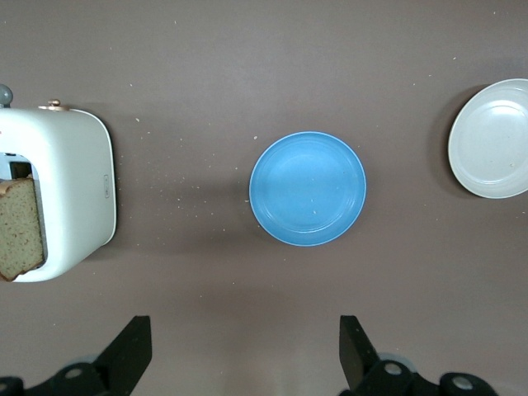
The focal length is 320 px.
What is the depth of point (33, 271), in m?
0.41
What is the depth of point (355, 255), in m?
0.60
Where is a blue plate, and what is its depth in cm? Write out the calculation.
Location: (308, 181)
Opposite edges: (249, 188), (365, 188)
Size in pixels = 365 - 249 = 116 px
Actual size: about 20.0 cm
Distance from the camera = focal length * actual size / size in pixels = 320 * 20.0 / 116 = 55.2 cm
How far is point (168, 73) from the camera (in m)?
0.51
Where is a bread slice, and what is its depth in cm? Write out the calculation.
Location: (21, 238)
Opposite edges: (21, 179), (21, 273)
Size in pixels = 273 - 179 = 94 px
Actual size: about 11.1 cm
Distance from the camera = focal length * actual size / size in pixels = 320 * 11.1 / 94 = 37.8 cm
